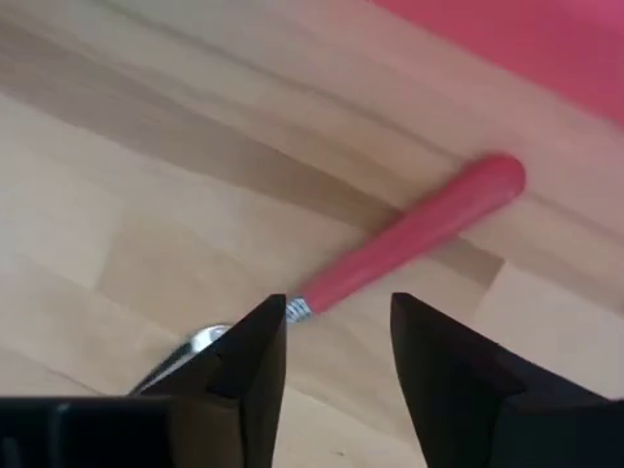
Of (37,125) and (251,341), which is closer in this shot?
(251,341)

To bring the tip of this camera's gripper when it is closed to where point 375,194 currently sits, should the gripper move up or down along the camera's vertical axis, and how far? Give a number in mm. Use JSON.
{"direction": "up", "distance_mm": 35}

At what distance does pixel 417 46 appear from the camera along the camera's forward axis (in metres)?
0.16

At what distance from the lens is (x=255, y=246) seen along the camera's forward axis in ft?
0.58

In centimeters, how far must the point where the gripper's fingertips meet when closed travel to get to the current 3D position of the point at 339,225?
6.6

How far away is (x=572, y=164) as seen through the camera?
16.0cm

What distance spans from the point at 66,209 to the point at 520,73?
19.1 centimetres

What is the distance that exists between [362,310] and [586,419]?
0.440 ft

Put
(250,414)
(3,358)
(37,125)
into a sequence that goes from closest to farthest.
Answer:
(250,414) < (37,125) < (3,358)

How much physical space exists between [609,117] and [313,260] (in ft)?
0.40

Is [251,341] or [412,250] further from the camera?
[412,250]

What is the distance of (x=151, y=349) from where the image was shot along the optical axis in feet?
0.62

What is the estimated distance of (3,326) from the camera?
0.19m

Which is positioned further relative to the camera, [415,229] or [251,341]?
[415,229]

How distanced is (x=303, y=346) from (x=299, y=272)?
0.03m

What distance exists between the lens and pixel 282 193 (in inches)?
6.74

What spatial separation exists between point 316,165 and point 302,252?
1.42 inches

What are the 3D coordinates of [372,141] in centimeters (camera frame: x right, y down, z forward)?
(2.3, -3.6, 16.4)

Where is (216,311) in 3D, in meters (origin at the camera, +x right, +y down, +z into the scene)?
(-0.042, 0.034, 0.183)

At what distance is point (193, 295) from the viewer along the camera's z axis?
0.599 ft

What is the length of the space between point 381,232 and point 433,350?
9.4 cm

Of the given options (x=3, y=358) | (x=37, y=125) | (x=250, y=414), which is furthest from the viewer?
(x=3, y=358)

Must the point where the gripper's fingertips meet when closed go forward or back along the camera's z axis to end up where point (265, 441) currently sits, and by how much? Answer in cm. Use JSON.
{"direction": "back", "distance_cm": 3.2}

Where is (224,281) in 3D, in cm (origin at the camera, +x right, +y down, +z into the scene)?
(-3.8, 2.0, 18.0)

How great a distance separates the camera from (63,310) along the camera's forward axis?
0.621 feet

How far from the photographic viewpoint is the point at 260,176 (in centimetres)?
17.1

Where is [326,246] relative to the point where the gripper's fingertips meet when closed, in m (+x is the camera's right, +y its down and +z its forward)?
(-0.003, -0.014, 0.064)
